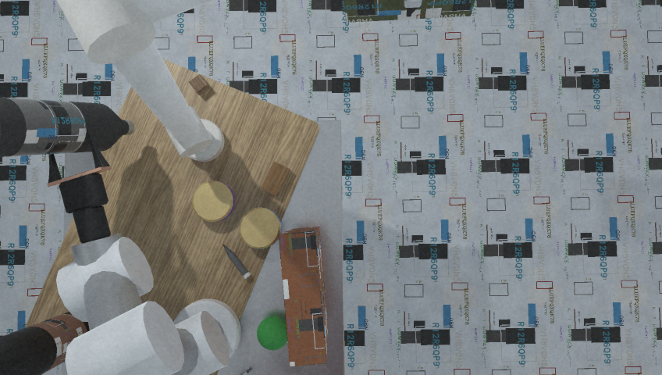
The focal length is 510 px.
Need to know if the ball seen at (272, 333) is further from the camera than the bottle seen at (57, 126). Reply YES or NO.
YES
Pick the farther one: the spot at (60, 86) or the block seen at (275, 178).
the spot at (60, 86)
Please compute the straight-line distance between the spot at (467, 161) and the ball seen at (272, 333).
~101.2 cm
